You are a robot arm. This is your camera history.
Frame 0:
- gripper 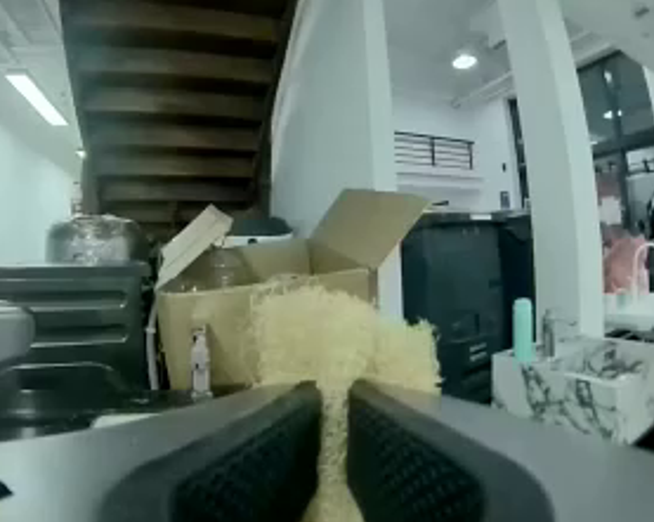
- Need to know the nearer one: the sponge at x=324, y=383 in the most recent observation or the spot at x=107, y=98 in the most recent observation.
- the sponge at x=324, y=383 in the most recent observation
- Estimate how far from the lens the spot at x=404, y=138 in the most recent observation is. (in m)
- approximately 4.770 m
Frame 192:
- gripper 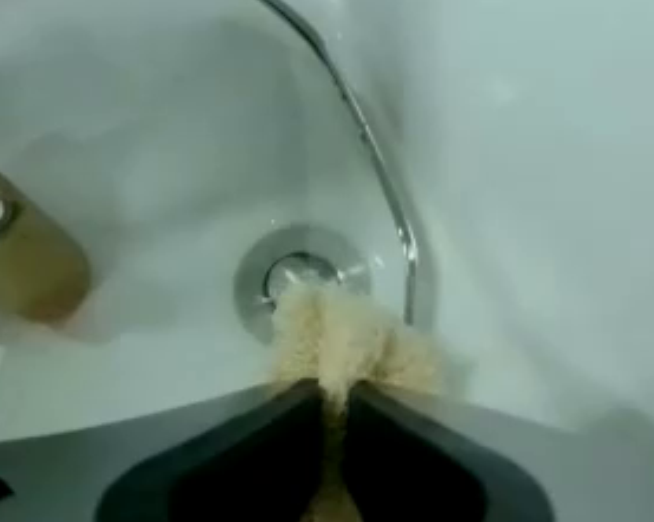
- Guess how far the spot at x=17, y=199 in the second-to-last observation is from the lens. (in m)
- approximately 2.756 m
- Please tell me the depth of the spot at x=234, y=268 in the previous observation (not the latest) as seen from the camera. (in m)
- approximately 1.162 m
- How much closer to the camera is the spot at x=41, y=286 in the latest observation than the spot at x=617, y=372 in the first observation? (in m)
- 1.012 m
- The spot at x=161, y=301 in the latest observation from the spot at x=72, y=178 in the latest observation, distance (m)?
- approximately 0.074 m
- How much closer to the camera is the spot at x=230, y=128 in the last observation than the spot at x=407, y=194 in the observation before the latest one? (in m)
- 0.901 m
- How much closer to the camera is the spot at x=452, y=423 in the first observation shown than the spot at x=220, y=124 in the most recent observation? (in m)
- 0.082 m
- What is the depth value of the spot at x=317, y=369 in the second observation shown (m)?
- approximately 0.112 m
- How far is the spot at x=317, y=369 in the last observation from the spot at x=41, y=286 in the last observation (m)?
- approximately 0.119 m
